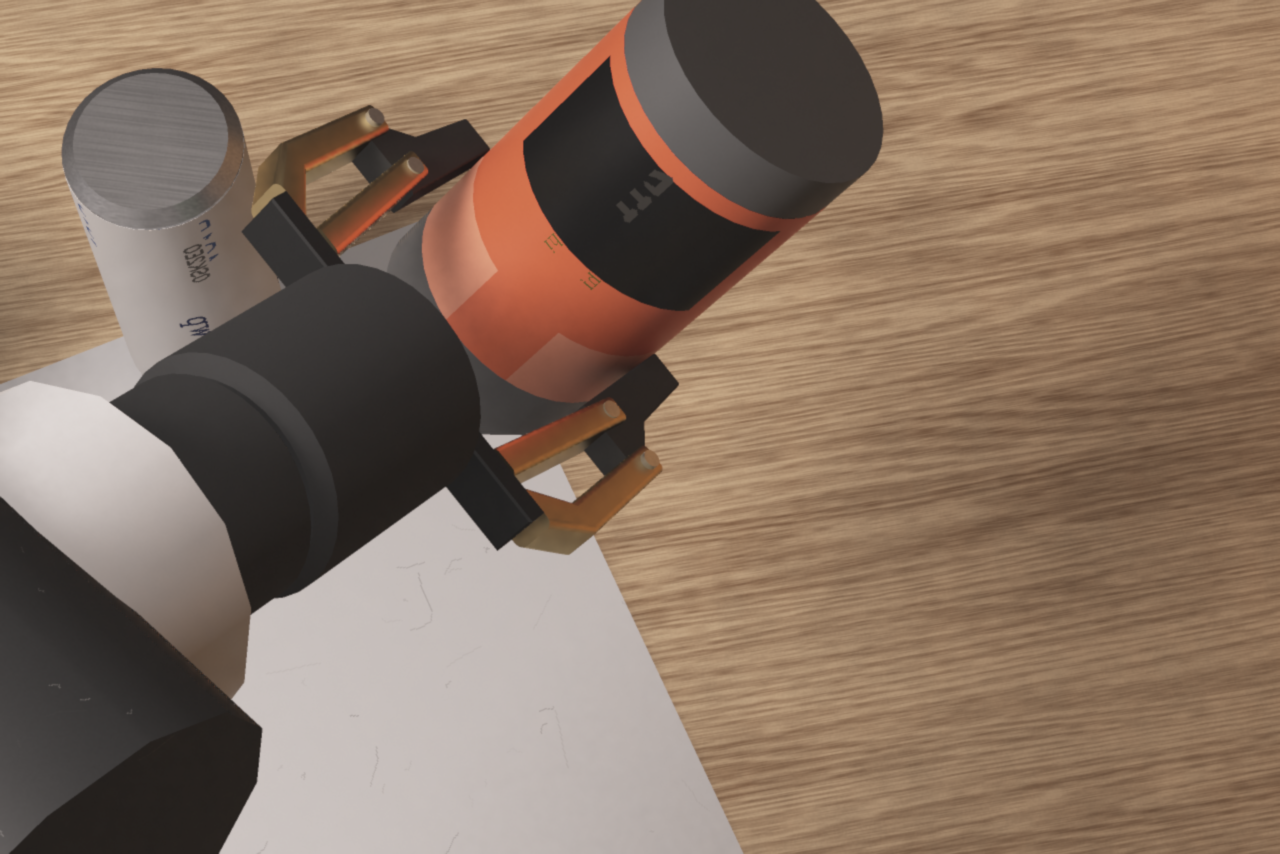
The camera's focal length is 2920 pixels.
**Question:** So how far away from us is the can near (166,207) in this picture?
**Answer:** Roughly 33.0 in

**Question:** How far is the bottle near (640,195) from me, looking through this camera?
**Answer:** Roughly 26.1 in

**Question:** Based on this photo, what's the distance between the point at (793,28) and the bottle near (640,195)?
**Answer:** Roughly 2.2 in

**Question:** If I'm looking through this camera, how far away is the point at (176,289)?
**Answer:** Roughly 34.5 in

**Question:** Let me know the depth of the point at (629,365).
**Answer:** Roughly 28.0 in

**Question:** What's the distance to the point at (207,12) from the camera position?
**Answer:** Roughly 40.1 in

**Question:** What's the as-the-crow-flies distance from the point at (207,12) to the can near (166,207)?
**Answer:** Roughly 7.8 in

